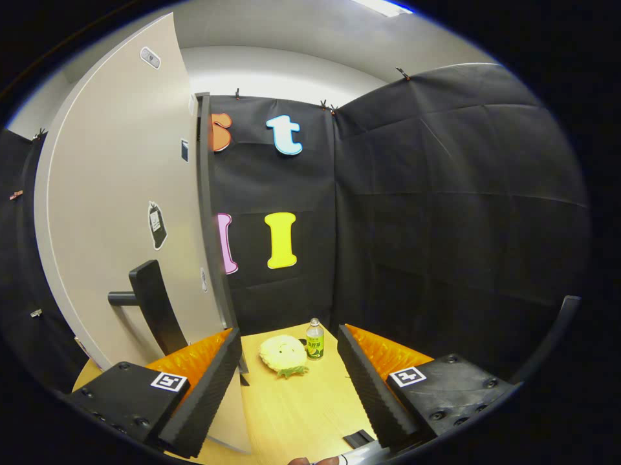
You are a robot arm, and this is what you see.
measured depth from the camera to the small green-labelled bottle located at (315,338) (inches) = 23.8
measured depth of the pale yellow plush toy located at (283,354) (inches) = 22.3
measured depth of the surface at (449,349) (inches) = 23.8
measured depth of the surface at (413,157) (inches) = 30.8
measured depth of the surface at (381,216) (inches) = 37.8
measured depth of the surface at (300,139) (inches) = 41.2
